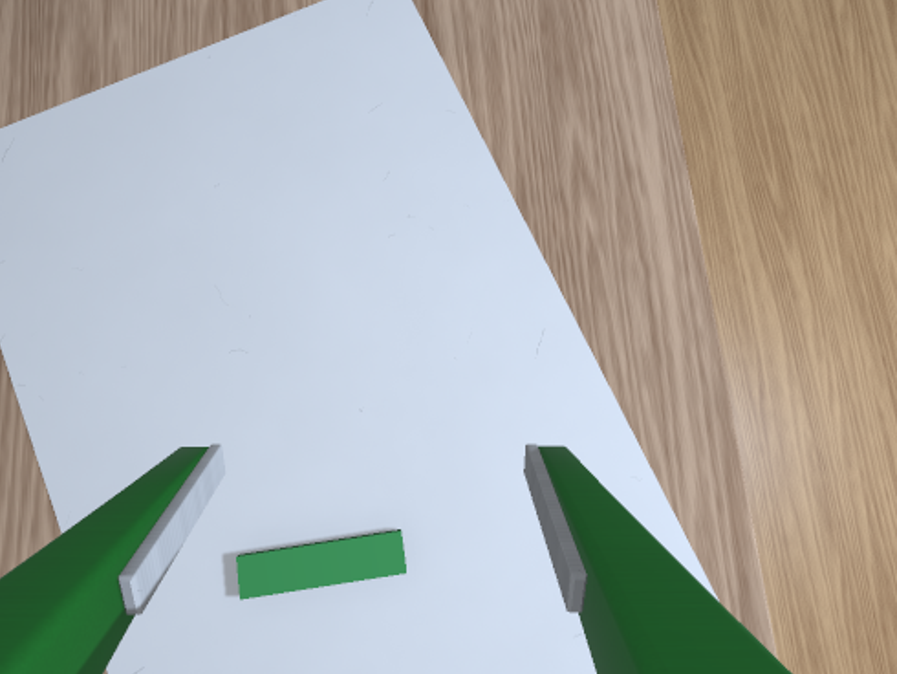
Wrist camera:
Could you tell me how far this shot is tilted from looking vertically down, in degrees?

9

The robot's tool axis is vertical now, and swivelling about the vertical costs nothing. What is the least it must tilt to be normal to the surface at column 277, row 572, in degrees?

0

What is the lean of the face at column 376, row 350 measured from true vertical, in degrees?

90

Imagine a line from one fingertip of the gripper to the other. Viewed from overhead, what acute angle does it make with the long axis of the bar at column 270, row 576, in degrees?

8

